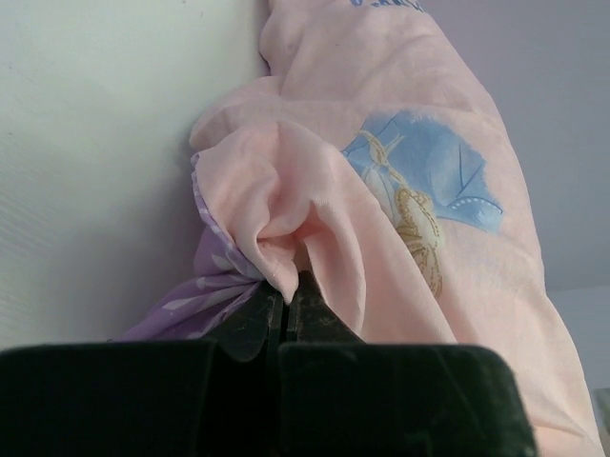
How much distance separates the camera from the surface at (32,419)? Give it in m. 0.030 m
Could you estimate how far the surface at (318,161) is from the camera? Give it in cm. 14.1 cm
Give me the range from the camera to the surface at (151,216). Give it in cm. 25.9 cm
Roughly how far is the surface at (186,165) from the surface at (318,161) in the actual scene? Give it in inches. 7.1 in
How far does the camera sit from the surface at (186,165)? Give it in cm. 29.1 cm
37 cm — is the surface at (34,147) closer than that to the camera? yes
